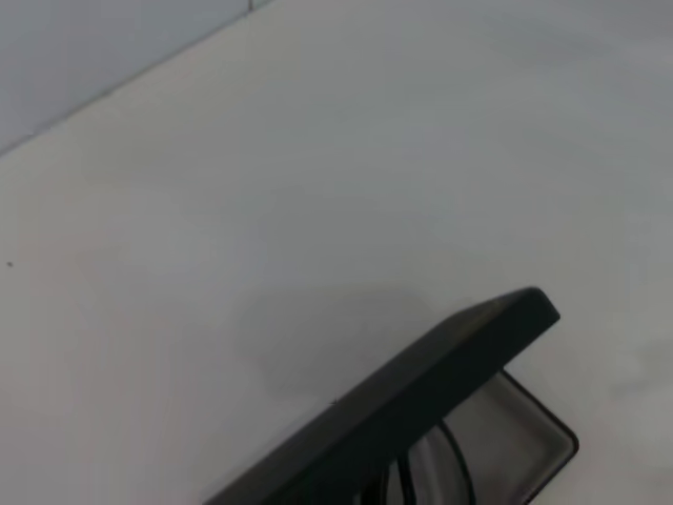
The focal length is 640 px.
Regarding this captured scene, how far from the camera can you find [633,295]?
0.359 m

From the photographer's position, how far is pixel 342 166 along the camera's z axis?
400 mm

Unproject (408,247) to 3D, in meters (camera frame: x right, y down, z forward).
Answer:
(0.045, -0.004, 0.364)

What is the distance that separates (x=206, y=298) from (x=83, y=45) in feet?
0.579

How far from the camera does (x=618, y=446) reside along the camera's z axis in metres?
0.303

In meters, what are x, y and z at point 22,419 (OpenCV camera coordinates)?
(-0.133, 0.071, 0.280)

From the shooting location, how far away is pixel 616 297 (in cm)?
35.7

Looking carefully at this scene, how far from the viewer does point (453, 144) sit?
42.4cm

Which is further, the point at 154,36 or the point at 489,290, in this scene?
the point at 154,36

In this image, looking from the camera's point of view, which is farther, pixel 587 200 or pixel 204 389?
pixel 587 200

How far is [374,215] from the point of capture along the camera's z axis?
0.377 metres

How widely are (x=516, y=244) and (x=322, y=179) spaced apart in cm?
12.1

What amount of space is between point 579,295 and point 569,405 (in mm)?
70

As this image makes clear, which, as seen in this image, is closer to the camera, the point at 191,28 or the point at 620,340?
the point at 620,340

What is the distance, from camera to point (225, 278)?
339mm

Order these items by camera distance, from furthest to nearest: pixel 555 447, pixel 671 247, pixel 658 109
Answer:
pixel 658 109
pixel 671 247
pixel 555 447

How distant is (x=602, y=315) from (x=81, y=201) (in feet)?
0.960

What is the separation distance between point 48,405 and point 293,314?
4.71 inches

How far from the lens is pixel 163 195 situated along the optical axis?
1.213 ft

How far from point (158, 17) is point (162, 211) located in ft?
0.473

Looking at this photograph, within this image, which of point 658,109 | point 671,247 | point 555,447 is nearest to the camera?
point 555,447

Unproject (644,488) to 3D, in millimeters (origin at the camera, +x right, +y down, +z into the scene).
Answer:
(142, 106, 292)

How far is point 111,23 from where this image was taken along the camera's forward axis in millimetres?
392
